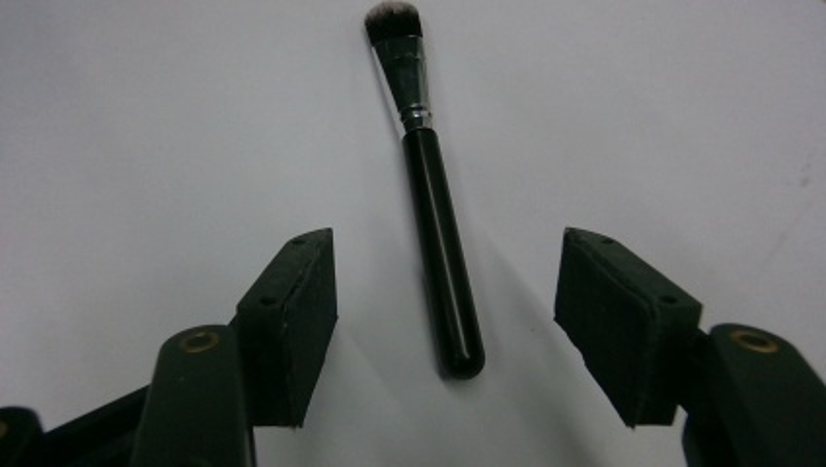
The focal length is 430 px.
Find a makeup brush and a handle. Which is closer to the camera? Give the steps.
Makeup brush: at (390, 22), depth ≈ 15.7 cm
Handle: at (460, 349), depth ≈ 10.6 cm
Depths: 10.6 < 15.7
Answer: handle
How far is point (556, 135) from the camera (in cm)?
15.0
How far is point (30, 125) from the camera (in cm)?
13.6
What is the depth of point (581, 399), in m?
0.110
